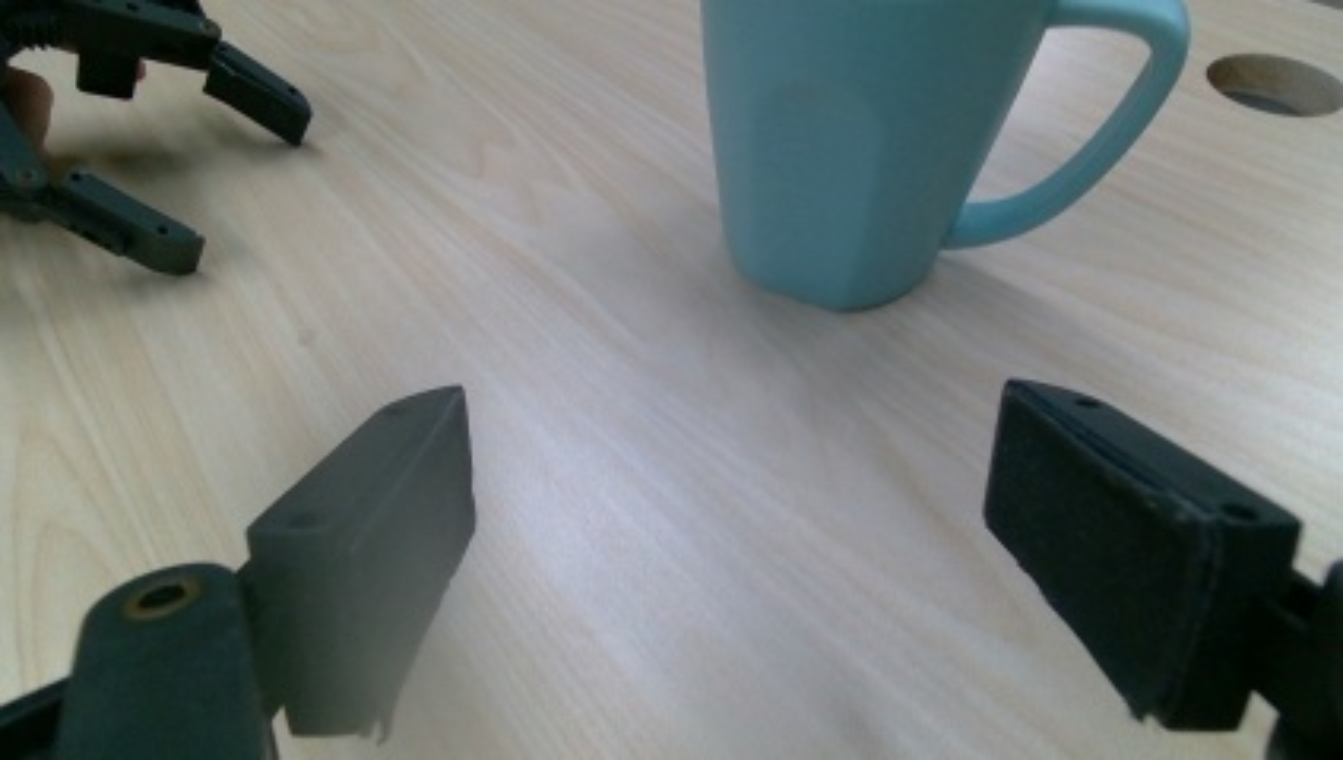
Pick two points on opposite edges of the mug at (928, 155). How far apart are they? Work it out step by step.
Physical span ~ 10.8 cm
Opposite edges: (714, 155), (1122, 155)
Span in pixels = 1122 - 714 = 408 px
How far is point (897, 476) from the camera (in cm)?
18.4
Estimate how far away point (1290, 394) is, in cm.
19.4
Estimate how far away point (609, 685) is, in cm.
15.6
